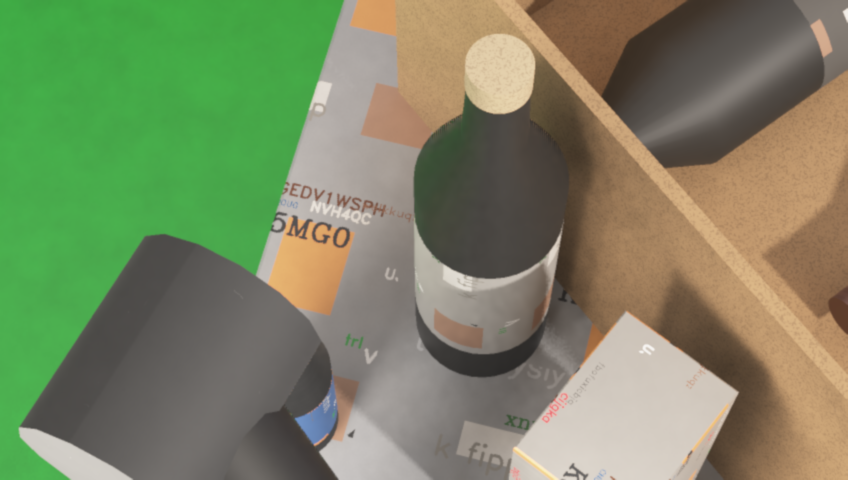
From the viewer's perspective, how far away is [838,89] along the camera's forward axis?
43.30 inches

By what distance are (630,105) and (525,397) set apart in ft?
0.580

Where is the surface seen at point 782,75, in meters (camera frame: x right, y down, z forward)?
(0.205, -0.094, 1.022)

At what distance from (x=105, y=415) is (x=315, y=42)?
156.9cm

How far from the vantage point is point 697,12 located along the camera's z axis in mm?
1028

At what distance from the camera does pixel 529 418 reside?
101.9 cm

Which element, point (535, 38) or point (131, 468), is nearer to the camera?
point (131, 468)

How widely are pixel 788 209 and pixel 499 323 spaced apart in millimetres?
222

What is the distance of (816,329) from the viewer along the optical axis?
3.404ft

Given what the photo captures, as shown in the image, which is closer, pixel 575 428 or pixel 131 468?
pixel 131 468

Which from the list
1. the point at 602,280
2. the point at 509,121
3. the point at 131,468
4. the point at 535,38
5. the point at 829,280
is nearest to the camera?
the point at 131,468

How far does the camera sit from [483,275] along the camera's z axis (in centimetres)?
88.8

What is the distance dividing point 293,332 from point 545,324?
43.6cm

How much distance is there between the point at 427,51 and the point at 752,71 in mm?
184

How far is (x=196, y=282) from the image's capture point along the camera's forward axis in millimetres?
602

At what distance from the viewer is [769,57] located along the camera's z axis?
3.335 ft

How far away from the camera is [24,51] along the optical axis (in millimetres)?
2121

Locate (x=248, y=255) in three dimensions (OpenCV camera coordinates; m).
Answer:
(-0.198, 0.017, 2.016)

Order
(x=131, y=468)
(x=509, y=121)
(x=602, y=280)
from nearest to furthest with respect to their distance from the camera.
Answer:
(x=131, y=468), (x=509, y=121), (x=602, y=280)

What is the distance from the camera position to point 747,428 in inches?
36.36

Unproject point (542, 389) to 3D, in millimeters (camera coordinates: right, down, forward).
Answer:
(68, 86, 1026)

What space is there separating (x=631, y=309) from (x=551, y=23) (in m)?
0.231

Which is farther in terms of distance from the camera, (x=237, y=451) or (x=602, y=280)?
(x=602, y=280)
